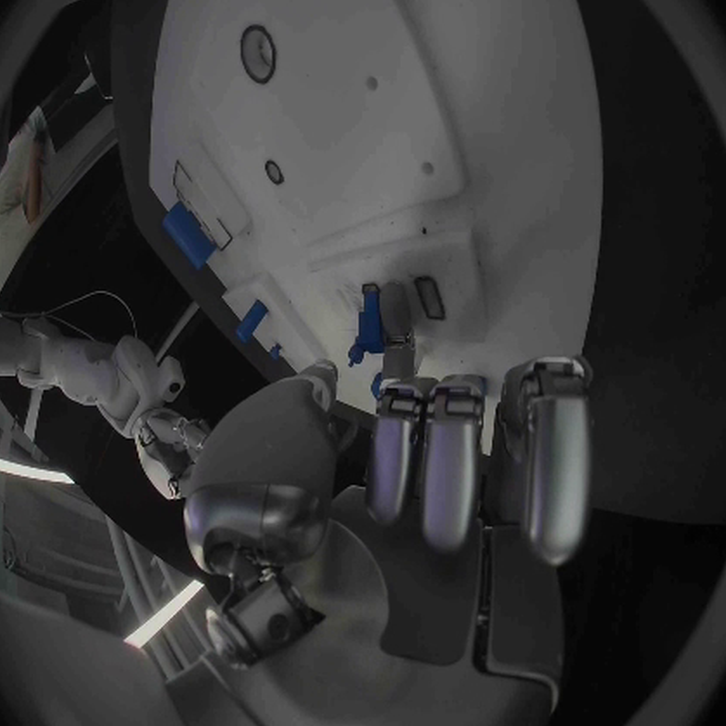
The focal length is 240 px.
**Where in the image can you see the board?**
[373, 94]

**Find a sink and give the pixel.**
I don't see a sink.

